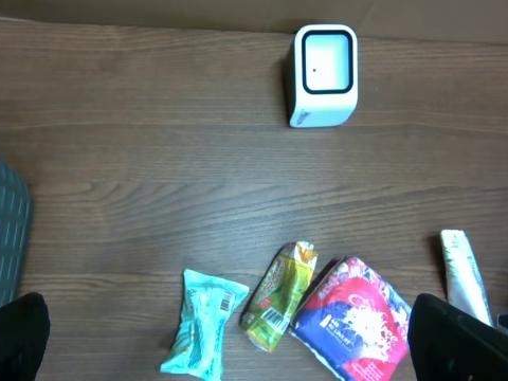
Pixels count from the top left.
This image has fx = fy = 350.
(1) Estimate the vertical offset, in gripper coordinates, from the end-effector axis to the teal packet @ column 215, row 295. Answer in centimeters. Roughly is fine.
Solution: 23cm down
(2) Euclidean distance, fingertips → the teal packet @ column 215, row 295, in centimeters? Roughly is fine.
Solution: 35cm
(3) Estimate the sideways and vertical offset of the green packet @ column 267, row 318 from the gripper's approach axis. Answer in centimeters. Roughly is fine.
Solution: 5cm to the right and 24cm down
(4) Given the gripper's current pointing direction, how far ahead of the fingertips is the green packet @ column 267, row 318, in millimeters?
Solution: 227mm
